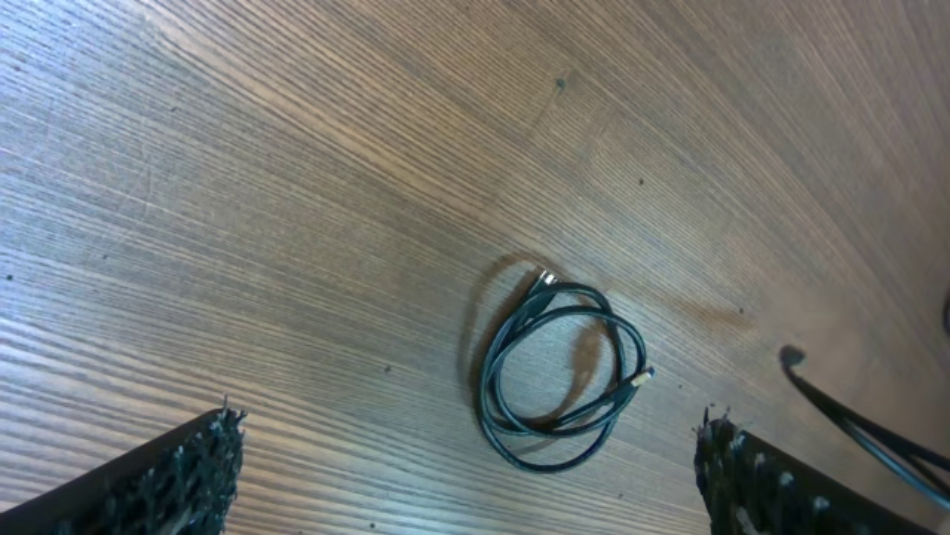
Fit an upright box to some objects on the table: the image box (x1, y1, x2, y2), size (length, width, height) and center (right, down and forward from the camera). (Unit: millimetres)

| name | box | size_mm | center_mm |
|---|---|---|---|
| coiled black cable | [476, 272, 655, 473] | [126, 122, 18] | [56, 76, 309] |

